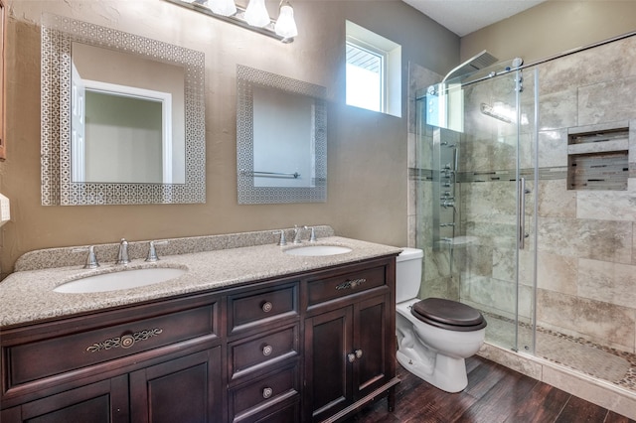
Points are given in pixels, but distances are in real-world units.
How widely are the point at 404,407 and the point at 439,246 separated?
4.53 feet

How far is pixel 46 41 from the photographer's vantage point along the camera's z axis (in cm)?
115

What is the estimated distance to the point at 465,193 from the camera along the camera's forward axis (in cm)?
277

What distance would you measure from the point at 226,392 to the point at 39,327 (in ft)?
1.86

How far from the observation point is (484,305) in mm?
2607

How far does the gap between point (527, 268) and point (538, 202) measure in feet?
1.84

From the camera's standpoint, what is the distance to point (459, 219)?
2.74 metres

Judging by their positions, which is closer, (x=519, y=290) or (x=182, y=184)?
(x=182, y=184)

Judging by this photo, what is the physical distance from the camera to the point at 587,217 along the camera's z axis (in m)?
2.25

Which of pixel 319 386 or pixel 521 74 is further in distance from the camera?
pixel 521 74

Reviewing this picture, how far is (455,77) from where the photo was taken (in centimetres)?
249

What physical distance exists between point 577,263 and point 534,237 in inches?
14.7

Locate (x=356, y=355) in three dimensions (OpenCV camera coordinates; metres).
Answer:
(0.18, 0.67, 1.39)

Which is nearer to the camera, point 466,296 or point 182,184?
point 182,184

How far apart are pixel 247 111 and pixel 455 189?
1992mm

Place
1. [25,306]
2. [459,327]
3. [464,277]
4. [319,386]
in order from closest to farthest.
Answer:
[25,306]
[319,386]
[459,327]
[464,277]

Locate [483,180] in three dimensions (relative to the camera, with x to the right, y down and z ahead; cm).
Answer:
(147, -28, 268)

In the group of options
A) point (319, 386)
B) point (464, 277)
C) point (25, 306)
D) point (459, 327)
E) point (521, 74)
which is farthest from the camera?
point (464, 277)

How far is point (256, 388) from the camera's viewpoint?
3.60ft

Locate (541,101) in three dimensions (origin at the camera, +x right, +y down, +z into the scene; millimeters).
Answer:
(1800, -886, 2443)

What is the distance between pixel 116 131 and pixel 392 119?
180cm

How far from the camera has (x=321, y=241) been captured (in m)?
1.80

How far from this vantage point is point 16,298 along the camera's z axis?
819 mm
